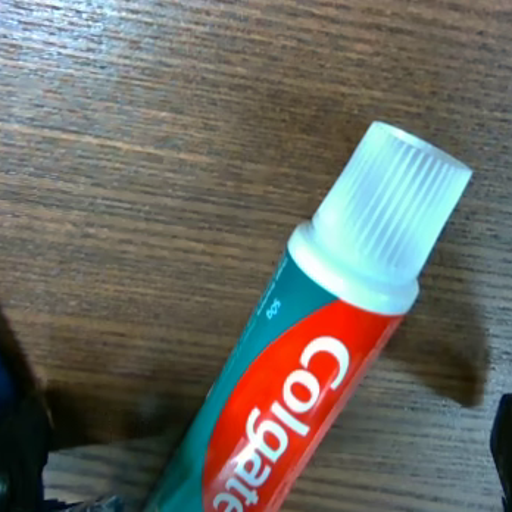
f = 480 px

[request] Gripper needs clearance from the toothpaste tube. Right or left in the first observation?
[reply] left
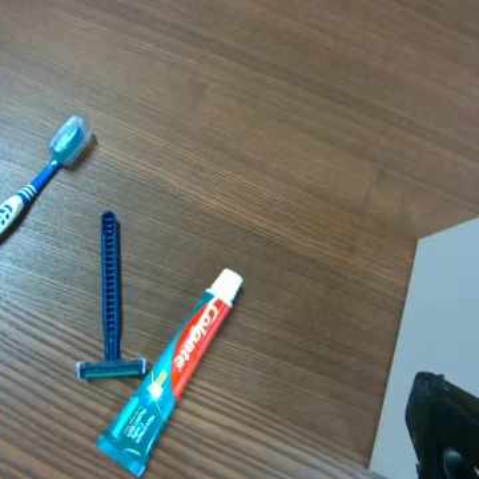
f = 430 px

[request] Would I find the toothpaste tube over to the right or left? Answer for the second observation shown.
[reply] left
